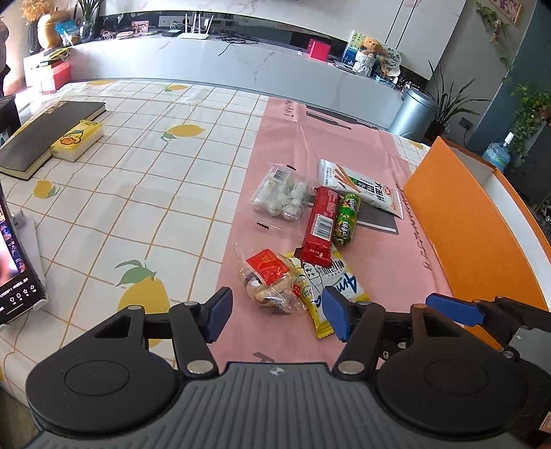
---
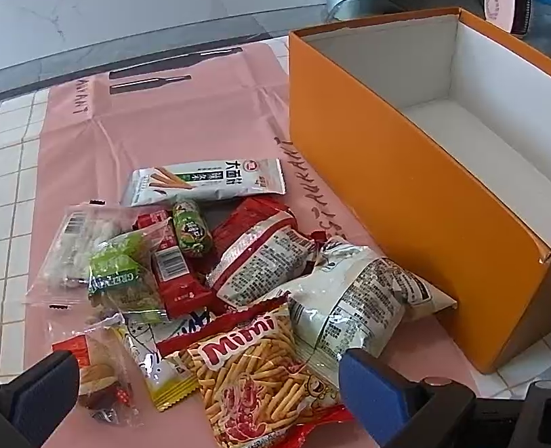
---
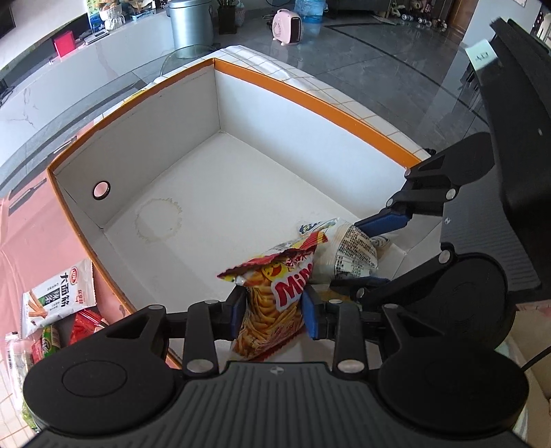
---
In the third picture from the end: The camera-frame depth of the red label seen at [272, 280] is 18.2 cm.
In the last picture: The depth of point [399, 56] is 149.2 cm.
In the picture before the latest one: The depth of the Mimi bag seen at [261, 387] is 26.7 cm.
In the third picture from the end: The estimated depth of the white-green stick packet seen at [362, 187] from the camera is 34.5 cm.
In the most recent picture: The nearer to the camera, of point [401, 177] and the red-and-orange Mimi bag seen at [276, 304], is the red-and-orange Mimi bag seen at [276, 304].
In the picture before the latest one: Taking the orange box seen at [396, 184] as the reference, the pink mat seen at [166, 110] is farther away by 18.6 cm.
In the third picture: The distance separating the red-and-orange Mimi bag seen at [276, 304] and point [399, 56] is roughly 216.9 cm.
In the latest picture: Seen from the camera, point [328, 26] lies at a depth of 165.4 cm.
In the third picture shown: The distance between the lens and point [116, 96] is 102.4 cm.
